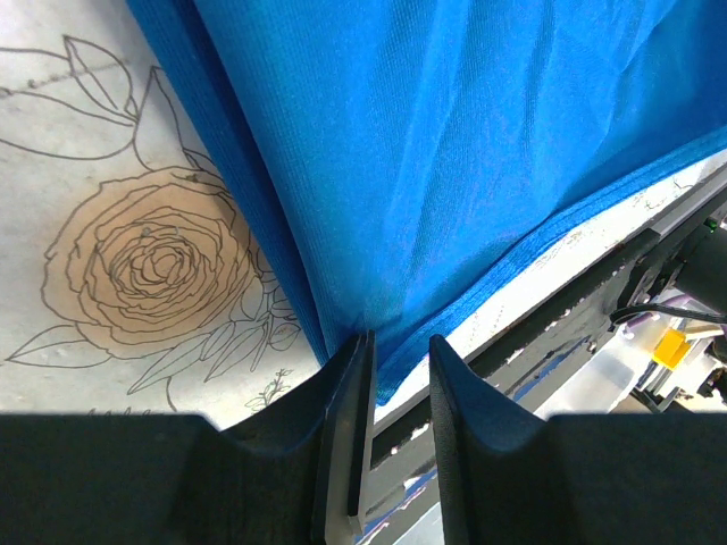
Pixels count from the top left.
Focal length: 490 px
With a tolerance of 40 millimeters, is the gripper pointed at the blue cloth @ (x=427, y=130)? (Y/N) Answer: N.
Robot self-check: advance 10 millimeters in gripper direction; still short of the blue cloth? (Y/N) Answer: Y.
